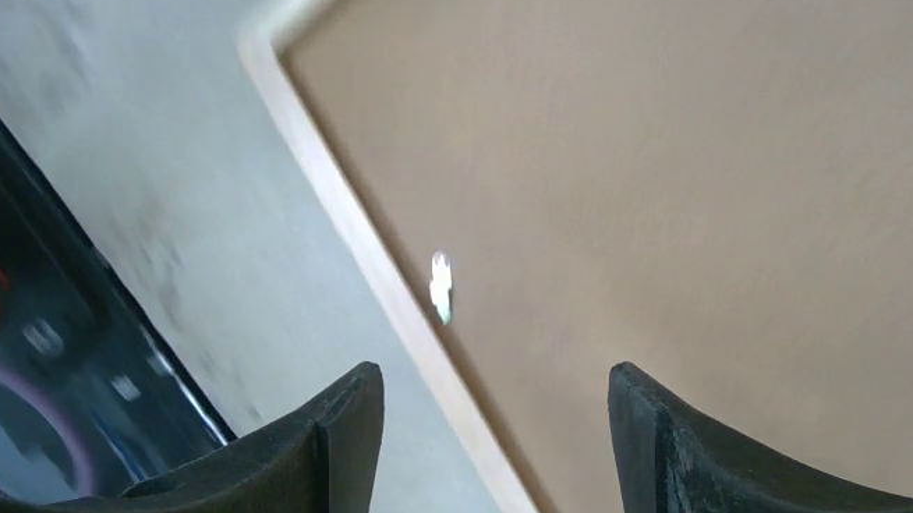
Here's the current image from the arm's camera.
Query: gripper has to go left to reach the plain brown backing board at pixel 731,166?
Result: no
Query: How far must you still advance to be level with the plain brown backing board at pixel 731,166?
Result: Roughly 8.5 centimetres ahead of the tips.
